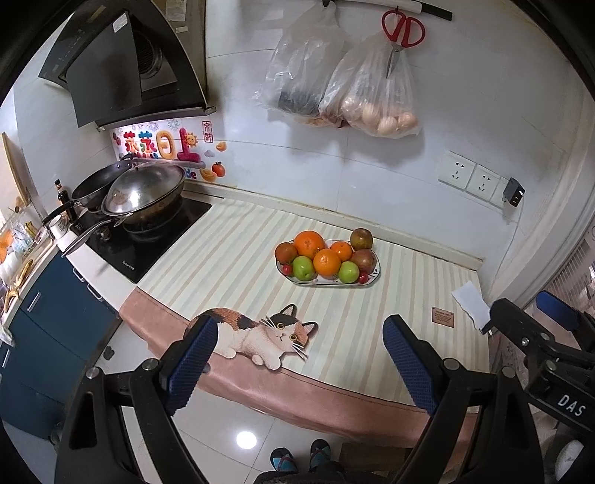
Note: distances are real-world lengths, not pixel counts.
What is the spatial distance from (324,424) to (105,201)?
0.857 meters

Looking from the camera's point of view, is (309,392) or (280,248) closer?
(309,392)

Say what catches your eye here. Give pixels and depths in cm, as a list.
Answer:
- fruit plate (376, 273): 56.9 cm
- largest orange (309, 244): 56.3 cm
- black stove (141, 245): 62.7 cm
- desk (238, 238): 67.3 cm
- wok (148, 190): 55.9 cm
- striped cloth (356, 335): 47.3 cm

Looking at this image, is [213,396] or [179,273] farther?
[213,396]

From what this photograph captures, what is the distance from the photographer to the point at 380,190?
23.74 inches

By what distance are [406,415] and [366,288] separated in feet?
1.087

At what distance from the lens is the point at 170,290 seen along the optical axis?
0.526 metres

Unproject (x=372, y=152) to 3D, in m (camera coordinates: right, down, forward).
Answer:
(0.194, -0.263, 0.538)

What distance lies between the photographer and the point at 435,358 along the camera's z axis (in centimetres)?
7.4

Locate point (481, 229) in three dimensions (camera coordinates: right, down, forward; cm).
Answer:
(55.9, -7.1, 53.2)

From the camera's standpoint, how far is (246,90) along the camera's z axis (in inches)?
20.48

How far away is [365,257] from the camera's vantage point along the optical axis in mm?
551

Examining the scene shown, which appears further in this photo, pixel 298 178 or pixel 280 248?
pixel 298 178

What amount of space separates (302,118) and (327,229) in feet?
1.155

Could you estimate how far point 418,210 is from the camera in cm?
59.7

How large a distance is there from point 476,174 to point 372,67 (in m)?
0.375

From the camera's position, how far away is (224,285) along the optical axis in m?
0.551

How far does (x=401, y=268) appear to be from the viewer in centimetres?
61.8
